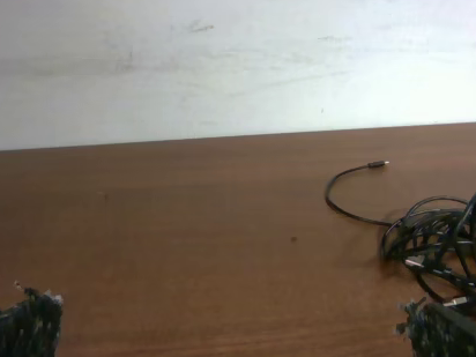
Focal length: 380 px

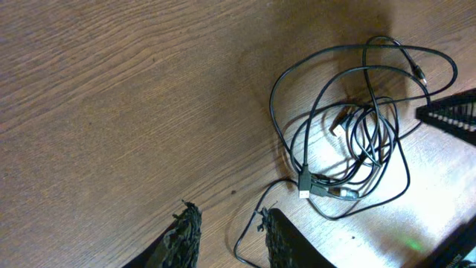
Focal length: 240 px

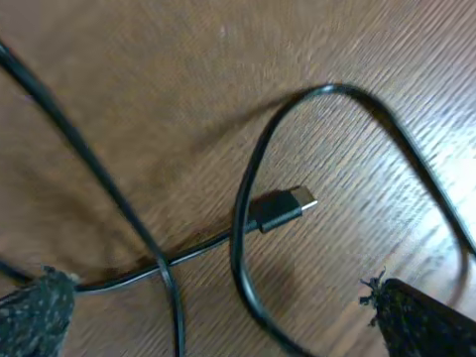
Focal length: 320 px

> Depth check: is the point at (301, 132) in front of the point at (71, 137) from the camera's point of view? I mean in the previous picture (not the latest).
no
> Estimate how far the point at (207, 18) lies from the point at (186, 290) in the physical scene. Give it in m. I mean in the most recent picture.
Somewhere around 0.101 m.
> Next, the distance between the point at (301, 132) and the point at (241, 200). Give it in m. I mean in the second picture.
~0.110 m
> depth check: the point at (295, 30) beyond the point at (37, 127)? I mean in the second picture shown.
yes
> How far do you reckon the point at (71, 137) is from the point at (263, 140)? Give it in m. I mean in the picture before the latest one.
approx 0.195 m
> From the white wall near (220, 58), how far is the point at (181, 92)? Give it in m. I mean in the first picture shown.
Close to 0.082 m.
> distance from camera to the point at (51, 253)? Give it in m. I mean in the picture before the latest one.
The point at (51, 253) sits about 0.225 m away.
